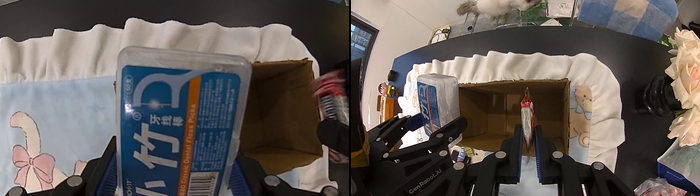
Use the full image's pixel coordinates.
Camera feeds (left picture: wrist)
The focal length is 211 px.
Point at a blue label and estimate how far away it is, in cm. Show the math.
Location: (181, 130)
Opposite edges: (120, 136), (229, 144)
Apparent size = √((229 - 120)² + (144 - 136)²) = 109 px
Physical size ≈ 4.6 cm
Depth = focal length · physical size / apparent size = 211 · 4.6 / 109 = 8.9 cm
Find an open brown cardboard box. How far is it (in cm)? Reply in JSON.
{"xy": [282, 112], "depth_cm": 24.8}
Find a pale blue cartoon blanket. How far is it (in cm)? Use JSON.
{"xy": [31, 120], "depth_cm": 28.1}
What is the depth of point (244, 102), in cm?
8.3
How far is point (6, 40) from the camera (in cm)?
27.4
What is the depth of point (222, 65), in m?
0.08
